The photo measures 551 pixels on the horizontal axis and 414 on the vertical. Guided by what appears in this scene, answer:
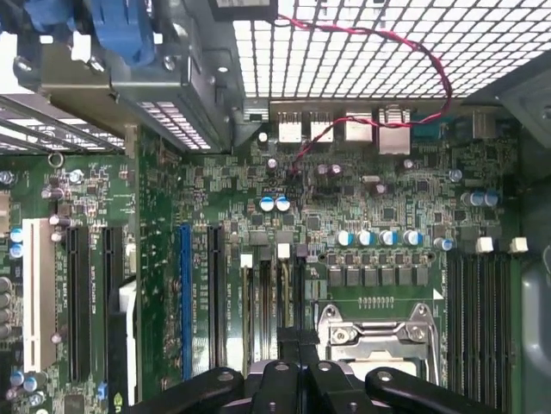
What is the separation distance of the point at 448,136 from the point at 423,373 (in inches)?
5.63

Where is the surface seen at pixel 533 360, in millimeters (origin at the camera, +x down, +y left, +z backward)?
(89, -156, -203)

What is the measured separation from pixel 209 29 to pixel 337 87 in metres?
0.071

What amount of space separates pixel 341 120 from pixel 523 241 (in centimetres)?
12.6

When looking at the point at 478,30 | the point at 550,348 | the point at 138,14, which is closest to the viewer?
the point at 138,14

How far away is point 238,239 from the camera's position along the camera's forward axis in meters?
0.204

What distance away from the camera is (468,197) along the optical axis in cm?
20.6

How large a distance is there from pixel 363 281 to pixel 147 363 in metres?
0.124

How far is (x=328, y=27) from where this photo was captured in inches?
3.90

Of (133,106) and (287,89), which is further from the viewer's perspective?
(287,89)

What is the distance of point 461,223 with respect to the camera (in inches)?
8.19

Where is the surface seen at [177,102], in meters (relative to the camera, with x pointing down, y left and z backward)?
(-0.035, 0.031, -0.109)

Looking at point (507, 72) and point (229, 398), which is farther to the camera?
point (507, 72)

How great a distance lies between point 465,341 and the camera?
20.7 centimetres

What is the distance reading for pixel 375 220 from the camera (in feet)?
0.679

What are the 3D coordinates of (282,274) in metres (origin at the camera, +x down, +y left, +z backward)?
(0.037, -0.005, -0.203)

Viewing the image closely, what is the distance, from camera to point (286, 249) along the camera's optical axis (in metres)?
0.187

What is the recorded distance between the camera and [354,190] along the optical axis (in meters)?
0.207

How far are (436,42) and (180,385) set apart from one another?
0.134 m

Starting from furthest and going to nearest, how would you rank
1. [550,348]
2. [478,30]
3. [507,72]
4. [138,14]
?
[550,348] → [507,72] → [478,30] → [138,14]

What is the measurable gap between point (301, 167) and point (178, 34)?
0.120 m

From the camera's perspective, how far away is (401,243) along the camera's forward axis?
0.207 meters

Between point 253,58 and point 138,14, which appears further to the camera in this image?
point 253,58
